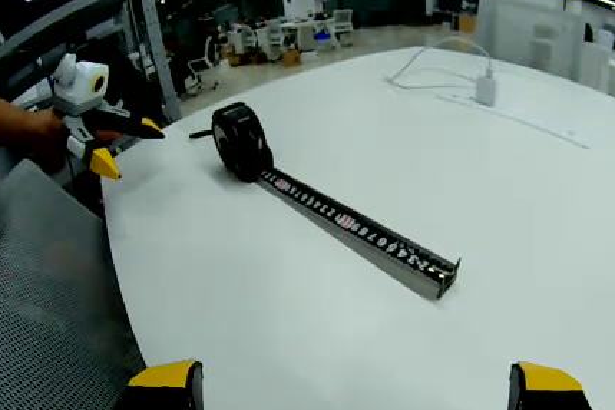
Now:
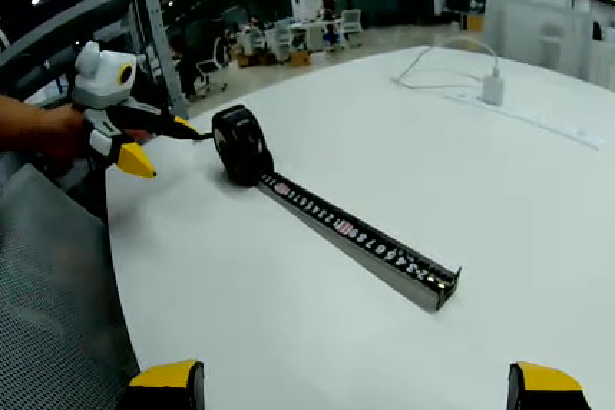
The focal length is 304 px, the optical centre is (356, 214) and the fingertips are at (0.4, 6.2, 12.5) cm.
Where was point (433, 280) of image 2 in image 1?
[434, 270]
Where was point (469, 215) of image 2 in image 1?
[465, 210]
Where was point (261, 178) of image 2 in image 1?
[261, 174]
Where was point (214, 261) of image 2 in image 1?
[216, 255]
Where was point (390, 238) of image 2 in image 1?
[391, 231]
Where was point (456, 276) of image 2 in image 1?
[455, 267]
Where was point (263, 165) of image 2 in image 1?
[262, 162]
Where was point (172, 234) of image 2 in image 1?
[171, 229]
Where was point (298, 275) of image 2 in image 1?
[302, 268]
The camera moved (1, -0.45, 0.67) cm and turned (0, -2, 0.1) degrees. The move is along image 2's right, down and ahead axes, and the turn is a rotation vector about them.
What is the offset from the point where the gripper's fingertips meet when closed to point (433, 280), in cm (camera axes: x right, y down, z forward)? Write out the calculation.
In image 1: (434, 270)
Lens distortion: small
With the camera's turn undone = (434, 270) rotated by (0, 2, -0.1) degrees = (446, 270)
Shift in x = 446 - 433 = 13 px
Pixels from centre = 446 - 356 = 90 px
Depth = (focal length * move right - pixels from centre * move ahead) / shift = (304 * 1 - 90 * 0.67) / 13 = (304 - 60.3) / 13 = 243.7 / 13 = 18.7 cm
Right of the camera ≈ 5.0 cm
Down from the camera ≈ 4.2 cm
From the fingertips = (right, down, depth) - fingertips = (5.0, 4.2, 18.7) - (0.4, 6.2, 12.5) = (4.6, -2.0, 6.2) cm
Between the fingers? no
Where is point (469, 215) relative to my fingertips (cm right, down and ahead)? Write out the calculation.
In image 1: (465, 210)
Lens distortion: small
With the camera's turn undone = (465, 210) rotated by (0, 2, -0.1) degrees = (477, 210)
Shift in x = 477 - 469 = 8 px, too small to triangulate
Depth ≈ 26.1 cm
Right of the camera ≈ 10.2 cm
Down from the camera ≈ 0.1 cm
From the fingertips = (right, down, depth) - fingertips = (10.2, 0.1, 26.1) - (0.4, 6.2, 12.5) = (9.8, -6.1, 13.6) cm
Between the fingers? no
